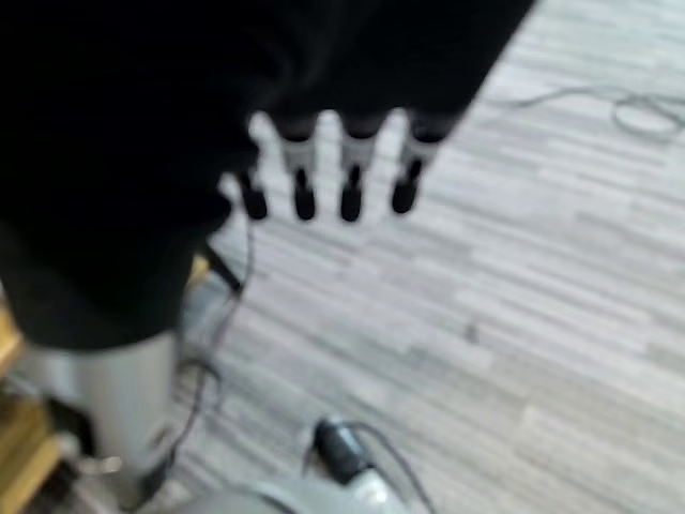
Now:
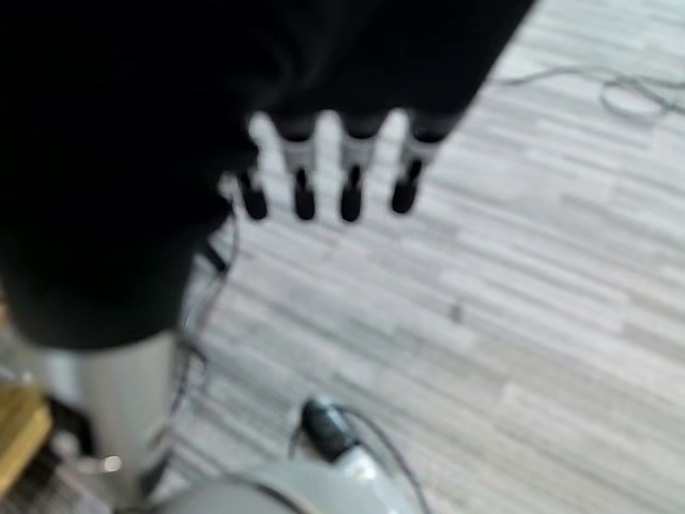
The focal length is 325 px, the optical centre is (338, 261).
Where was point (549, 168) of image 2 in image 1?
[563, 187]
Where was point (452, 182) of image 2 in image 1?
[464, 202]
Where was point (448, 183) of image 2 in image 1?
[461, 203]
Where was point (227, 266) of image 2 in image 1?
[242, 285]
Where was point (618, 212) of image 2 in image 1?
[636, 230]
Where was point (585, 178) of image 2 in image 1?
[601, 196]
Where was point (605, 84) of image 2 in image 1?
[616, 102]
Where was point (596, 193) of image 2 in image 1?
[612, 211]
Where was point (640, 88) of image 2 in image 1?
[653, 106]
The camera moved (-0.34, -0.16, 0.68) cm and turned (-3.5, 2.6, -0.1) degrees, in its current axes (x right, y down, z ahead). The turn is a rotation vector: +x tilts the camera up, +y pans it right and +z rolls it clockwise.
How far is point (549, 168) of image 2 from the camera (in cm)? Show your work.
In image 1: (563, 187)
Lens distortion: small
Corrected for the turn = (563, 187) rotated by (3.5, -2.6, 0.1) degrees = (545, 169)
Parallax in x = 545 - 549 = -4 px, too small to triangulate
Estimated depth ≈ 65.7 cm
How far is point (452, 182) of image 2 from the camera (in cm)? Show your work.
In image 1: (464, 202)
Lens distortion: small
Corrected for the turn = (464, 202) rotated by (3.5, -2.6, 0.1) degrees = (449, 183)
Parallax in x = 449 - 452 = -3 px, too small to triangulate
Estimated depth ≈ 66.3 cm
